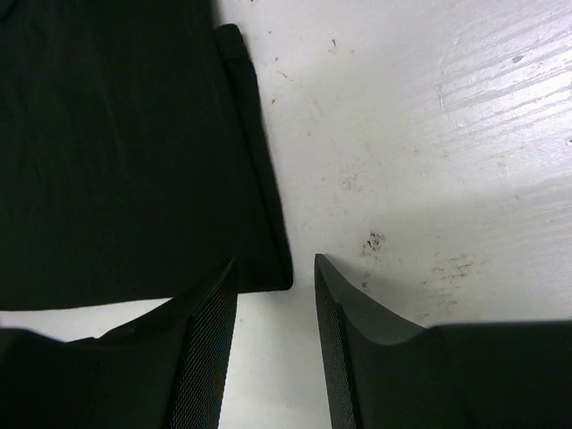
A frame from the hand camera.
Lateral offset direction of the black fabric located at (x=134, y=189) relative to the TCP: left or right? left
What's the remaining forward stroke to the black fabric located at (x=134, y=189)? 7.4 cm
